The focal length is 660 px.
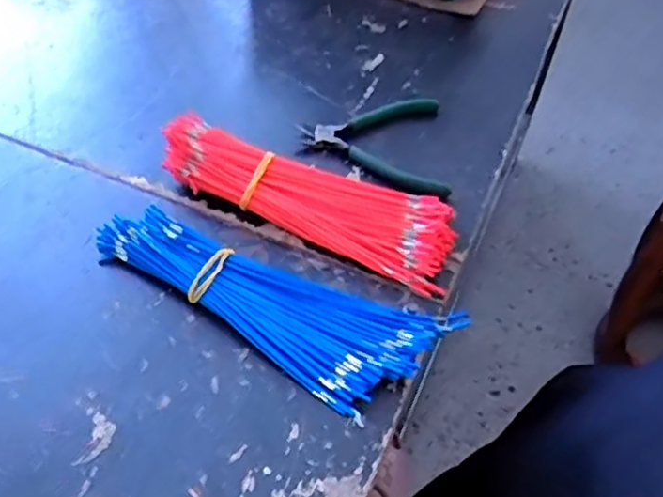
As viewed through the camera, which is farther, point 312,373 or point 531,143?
point 531,143

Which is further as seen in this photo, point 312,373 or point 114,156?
point 114,156

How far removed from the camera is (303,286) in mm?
493

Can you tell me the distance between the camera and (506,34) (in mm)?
799

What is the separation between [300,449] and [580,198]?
118.8cm

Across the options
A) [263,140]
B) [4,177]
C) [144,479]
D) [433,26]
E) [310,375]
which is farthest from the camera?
[433,26]

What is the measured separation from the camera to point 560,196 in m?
1.43

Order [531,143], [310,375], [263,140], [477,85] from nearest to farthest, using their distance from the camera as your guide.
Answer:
[310,375] < [263,140] < [477,85] < [531,143]

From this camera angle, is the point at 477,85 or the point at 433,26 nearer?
the point at 477,85

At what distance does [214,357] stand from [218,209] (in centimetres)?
14.1

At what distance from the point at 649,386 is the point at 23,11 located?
731 millimetres

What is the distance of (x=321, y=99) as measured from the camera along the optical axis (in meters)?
0.67

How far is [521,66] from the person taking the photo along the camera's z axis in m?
0.75

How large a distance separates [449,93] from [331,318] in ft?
1.08

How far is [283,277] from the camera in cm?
49.6

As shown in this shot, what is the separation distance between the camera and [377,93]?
27.05 inches

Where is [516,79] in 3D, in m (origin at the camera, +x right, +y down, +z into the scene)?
(0.201, -0.183, 0.720)

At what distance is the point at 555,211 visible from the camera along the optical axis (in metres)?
1.39

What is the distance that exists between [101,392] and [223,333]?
88mm

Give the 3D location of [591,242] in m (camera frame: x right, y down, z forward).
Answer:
(0.524, -0.011, 1.345)

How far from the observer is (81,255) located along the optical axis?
50.4 centimetres

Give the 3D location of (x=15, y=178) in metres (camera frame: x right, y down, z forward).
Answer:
(-0.263, -0.059, 0.551)

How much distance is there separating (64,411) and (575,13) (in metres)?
1.78
